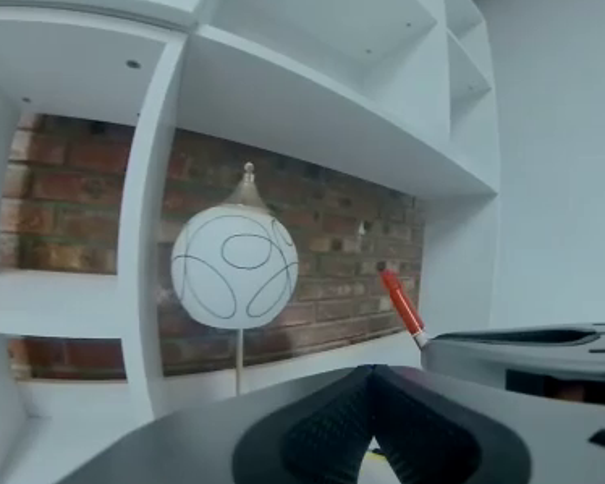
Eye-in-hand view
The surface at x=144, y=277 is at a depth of 215 millimeters.
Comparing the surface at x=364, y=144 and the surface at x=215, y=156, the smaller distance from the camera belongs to the surface at x=364, y=144.
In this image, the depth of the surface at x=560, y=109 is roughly 344 millimeters.
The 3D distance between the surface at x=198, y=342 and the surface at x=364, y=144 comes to 492 millimeters.
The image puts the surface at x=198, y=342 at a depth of 481 millimeters.
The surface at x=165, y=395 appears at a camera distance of 375 millimeters.
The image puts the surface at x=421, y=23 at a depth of 373 millimeters.
